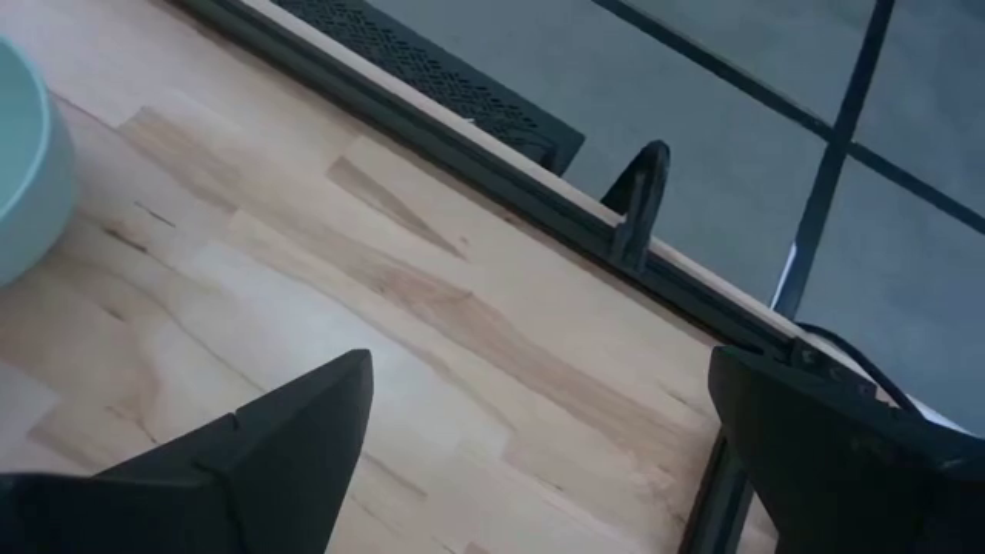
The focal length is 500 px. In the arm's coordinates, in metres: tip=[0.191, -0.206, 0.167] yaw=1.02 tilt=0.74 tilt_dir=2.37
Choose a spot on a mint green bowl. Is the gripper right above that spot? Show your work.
Mint green bowl: at (33, 199)
Going straight down, the gripper lands at: (446, 427)
Gap right in the picture ≈ -0.192 m
Gap up in the picture ≈ 0.085 m
Picture right, in the arm's axes = (cos(yaw), sin(yaw)) = (cos(1.02), sin(1.02)) = (0.523, 0.852)
Picture up, in the arm's axes = (-sin(yaw), cos(yaw)) = (-0.852, 0.523)
Move = gap right × picture right + gap up × picture up = -0.192 × (0.523, 0.852) + 0.085 × (-0.852, 0.523) = (-0.173, -0.119) m
Goal = tip + move = (0.191, -0.206) + (-0.173, -0.119) = (0.018, -0.325) m
Distance to move = √((-0.173)² + (-0.119)²) = 0.210 m
Lined up (within 0.02 m)? 0.210 ≥ 0.02, so no
